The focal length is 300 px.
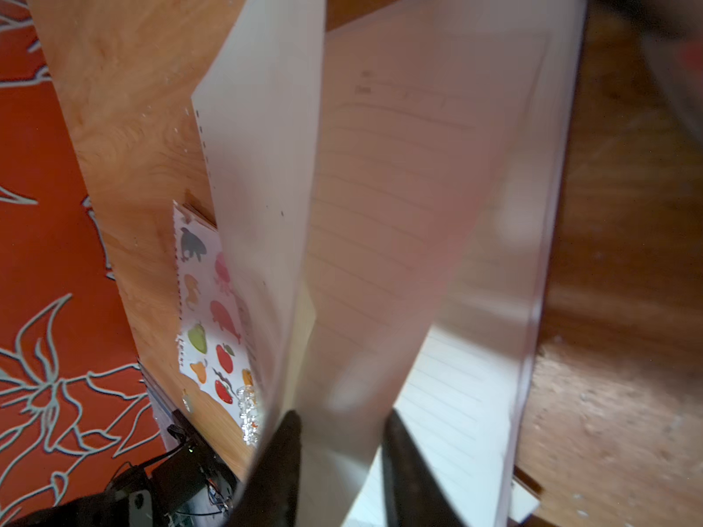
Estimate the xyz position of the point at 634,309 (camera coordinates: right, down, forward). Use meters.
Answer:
(0.077, 0.012, 0.083)

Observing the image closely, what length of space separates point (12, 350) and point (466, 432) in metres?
0.73

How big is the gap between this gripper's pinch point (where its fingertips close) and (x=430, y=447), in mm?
68

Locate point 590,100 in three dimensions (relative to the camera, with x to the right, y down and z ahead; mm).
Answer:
(61, -39, 77)

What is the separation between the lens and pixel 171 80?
21.1 cm

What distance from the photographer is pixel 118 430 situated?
62.3cm

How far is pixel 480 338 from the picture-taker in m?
0.11

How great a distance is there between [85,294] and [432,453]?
0.69 metres

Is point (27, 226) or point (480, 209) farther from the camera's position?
point (27, 226)

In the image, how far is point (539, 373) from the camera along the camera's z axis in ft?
0.34

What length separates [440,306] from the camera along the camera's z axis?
11.6cm

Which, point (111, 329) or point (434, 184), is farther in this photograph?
point (111, 329)

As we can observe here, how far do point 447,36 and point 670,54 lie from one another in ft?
0.17

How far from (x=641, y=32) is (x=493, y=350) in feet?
0.30

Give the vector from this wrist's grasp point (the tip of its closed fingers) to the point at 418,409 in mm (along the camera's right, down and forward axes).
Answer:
(34, 14, 44)

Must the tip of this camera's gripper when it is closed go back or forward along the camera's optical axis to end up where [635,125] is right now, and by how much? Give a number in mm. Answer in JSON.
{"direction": "back", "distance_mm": 23}

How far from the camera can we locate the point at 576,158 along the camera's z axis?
0.268 feet

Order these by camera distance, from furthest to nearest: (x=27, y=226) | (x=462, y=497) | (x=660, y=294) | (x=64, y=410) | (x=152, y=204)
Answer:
(x=64, y=410), (x=27, y=226), (x=152, y=204), (x=462, y=497), (x=660, y=294)

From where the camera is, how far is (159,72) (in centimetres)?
22.0

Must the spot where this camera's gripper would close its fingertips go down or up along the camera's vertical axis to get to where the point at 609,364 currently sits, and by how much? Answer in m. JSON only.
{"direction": "up", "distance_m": 0.021}

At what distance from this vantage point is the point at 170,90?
8.49 inches

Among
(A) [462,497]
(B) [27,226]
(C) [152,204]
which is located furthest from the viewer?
(B) [27,226]

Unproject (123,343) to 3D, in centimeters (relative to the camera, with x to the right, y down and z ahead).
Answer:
(-48.1, 15.6, 60.8)

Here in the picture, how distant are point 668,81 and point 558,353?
0.236 feet

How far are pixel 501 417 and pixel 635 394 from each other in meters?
0.04

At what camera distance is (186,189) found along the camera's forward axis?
0.24 metres

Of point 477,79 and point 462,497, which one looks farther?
point 462,497
